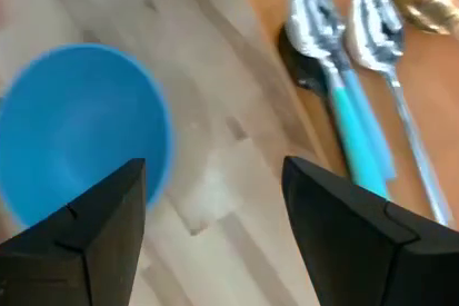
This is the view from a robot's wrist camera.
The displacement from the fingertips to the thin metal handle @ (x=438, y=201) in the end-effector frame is 172 millimetres right, 95 millimetres down and 128 millimetres forward.
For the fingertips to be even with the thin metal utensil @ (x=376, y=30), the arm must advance 175 millimetres.
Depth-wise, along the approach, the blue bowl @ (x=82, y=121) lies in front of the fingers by 214 millimetres.
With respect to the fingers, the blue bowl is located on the left.
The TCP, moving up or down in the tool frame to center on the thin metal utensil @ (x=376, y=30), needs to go 21 millimetres up.
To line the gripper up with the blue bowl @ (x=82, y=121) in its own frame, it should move 108 millimetres left and 67 millimetres down.
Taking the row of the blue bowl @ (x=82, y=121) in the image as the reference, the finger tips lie below it.
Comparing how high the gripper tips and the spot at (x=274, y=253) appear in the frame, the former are higher.
